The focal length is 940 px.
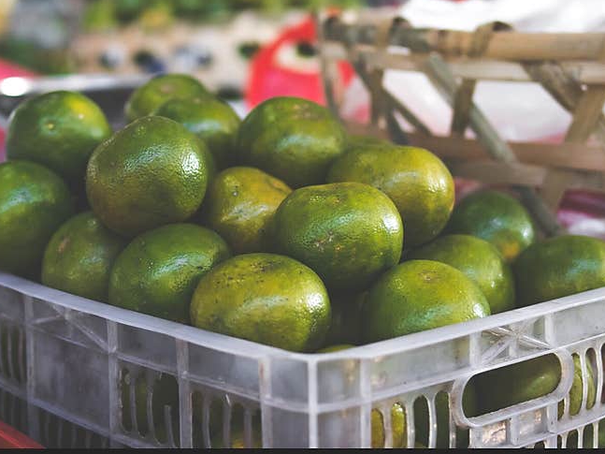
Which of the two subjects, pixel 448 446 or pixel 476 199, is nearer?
pixel 448 446

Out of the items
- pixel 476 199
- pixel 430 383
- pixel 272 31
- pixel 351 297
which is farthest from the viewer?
pixel 272 31

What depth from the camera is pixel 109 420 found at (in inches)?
27.9

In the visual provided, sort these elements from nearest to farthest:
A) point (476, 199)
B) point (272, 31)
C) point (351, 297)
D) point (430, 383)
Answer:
1. point (430, 383)
2. point (351, 297)
3. point (476, 199)
4. point (272, 31)

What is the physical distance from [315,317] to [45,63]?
299 centimetres

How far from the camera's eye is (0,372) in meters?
0.85

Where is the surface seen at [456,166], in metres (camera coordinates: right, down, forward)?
(0.17, -0.07, 1.03)

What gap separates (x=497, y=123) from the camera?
1.12 meters

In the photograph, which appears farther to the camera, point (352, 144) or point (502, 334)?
point (352, 144)

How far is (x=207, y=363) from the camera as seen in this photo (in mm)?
625

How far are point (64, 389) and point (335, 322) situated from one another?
23 cm

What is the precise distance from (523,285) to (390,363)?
0.86 ft

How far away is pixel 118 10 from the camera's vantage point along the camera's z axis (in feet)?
9.78

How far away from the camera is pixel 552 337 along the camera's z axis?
0.68 meters

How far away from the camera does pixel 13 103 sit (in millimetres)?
1451

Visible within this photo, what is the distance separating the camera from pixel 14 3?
13.8 ft

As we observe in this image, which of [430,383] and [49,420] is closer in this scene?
[430,383]

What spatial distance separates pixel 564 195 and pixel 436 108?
8.3 inches

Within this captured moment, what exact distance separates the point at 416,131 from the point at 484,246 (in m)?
0.33

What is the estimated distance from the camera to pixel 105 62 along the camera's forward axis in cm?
269

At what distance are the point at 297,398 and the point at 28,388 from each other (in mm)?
320

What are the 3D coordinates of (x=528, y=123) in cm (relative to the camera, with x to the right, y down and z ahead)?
(26, -12, 110)

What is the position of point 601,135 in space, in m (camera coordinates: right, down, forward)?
(0.28, -0.09, 0.90)
